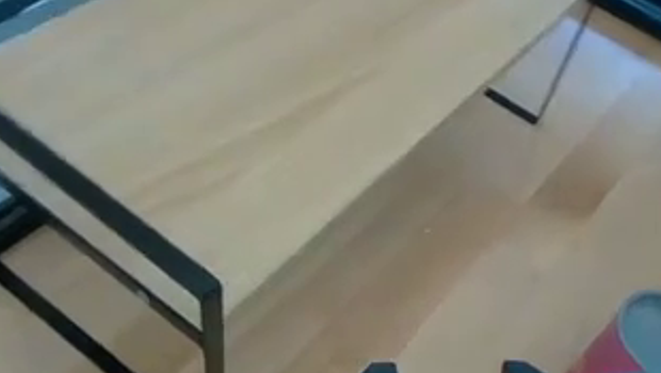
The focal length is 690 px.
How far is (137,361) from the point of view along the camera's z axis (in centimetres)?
42.0

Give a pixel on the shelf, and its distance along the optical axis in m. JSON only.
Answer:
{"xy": [267, 73], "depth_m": 0.383}

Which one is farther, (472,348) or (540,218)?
(540,218)

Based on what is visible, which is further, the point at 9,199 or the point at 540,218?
the point at 540,218

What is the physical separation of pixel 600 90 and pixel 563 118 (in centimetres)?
6.6

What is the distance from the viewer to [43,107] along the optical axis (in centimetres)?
34.5

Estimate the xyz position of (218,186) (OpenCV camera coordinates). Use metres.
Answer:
(-0.051, 0.001, 0.326)

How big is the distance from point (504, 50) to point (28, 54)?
0.27m

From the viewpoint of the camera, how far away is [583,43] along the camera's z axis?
707 mm

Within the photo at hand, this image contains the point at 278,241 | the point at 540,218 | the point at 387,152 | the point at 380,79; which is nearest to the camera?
the point at 278,241

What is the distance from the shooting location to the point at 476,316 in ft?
1.54

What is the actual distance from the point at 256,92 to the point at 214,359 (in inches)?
5.80

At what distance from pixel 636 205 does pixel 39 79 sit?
0.45 metres

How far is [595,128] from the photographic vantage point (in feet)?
2.04

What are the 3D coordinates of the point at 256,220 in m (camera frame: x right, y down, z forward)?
(-0.033, 0.016, 0.316)

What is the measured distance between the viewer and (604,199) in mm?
565

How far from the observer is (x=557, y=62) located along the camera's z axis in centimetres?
67.9

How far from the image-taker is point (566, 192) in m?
0.56
